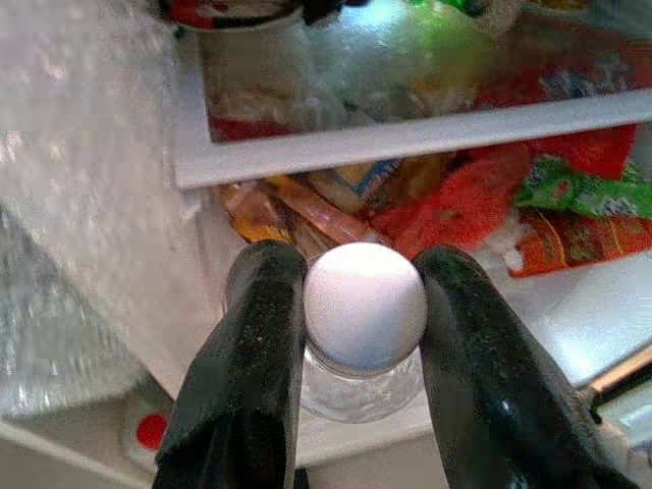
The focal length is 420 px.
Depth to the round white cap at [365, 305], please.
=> The depth of the round white cap at [365, 305] is 8.5 centimeters.
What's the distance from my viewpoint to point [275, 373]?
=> Along the camera's viewing axis, point [275, 373] is 6.0 centimeters out.
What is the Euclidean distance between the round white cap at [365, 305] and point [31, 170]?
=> The round white cap at [365, 305] and point [31, 170] are 12.0 centimeters apart.
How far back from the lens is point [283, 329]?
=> The camera sees point [283, 329] at a depth of 6.8 centimeters.
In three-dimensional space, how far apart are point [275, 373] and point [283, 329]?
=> The vector from point [275, 373] to point [283, 329] has a length of 0.9 centimeters.
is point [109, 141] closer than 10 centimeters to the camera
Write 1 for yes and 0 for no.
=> 0
